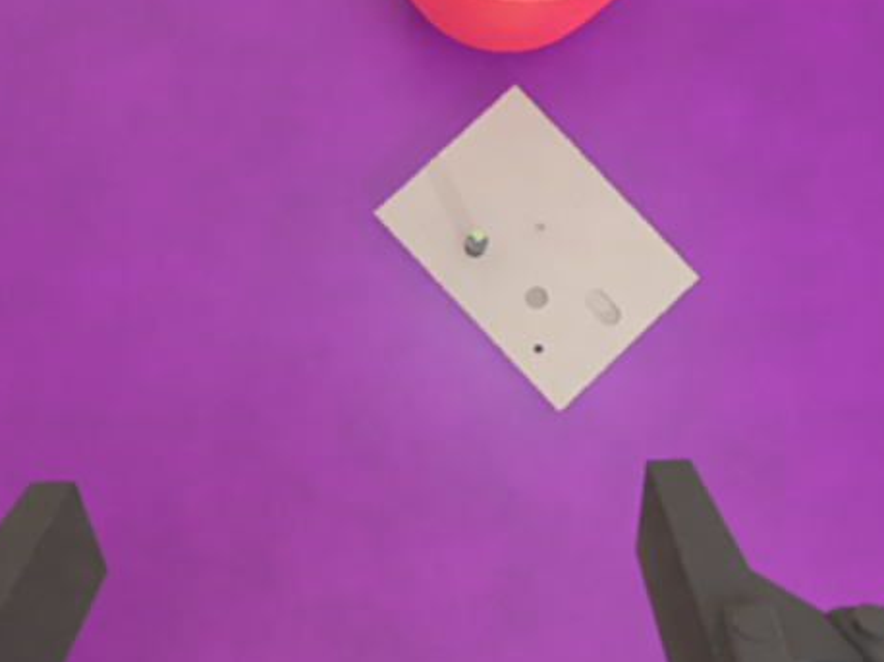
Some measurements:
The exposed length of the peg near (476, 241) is 2.9 cm.
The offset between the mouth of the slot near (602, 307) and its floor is 0.5 cm.
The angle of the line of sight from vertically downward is 0 deg.
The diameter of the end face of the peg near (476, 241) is 1.3 cm.
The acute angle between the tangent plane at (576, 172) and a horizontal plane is 0 deg.
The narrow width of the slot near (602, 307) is 1.4 cm.
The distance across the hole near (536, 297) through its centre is 1.4 cm.
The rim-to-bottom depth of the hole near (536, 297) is 0.7 cm.
